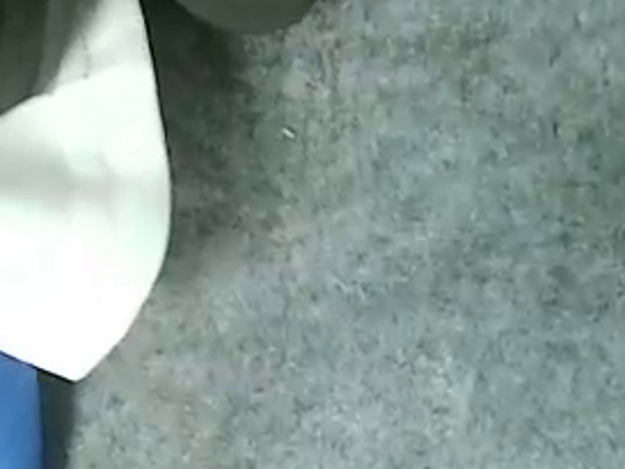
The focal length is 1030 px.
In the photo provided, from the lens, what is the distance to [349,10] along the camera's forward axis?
0.777 ft

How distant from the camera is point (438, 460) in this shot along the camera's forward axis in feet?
0.76

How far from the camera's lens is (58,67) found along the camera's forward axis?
0.680ft

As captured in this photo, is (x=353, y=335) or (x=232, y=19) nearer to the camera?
(x=232, y=19)

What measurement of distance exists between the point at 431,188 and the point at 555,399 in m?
0.06

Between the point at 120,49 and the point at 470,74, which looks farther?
the point at 470,74

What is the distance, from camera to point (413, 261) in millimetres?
234

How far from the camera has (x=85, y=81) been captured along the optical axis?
20.5cm

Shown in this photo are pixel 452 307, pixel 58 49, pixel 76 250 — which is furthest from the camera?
pixel 452 307

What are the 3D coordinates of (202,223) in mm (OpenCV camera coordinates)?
(-26, -3, 242)

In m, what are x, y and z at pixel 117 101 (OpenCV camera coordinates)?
(-0.038, -0.025, 0.203)

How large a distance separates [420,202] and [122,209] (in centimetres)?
7.2

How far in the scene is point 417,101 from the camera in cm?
23.5

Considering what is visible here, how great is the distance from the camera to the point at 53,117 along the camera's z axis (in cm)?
20.2

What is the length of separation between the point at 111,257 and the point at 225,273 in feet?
0.17

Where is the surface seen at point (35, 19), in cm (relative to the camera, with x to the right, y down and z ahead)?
(-5.1, -3.9, 19.5)

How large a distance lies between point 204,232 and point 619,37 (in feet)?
0.33

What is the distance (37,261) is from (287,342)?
71 mm

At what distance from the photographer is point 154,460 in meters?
0.24

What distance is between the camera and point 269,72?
240mm

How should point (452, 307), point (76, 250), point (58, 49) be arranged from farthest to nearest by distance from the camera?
point (452, 307), point (58, 49), point (76, 250)

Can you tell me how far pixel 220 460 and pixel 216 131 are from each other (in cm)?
7.7

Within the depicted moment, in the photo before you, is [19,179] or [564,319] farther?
[564,319]
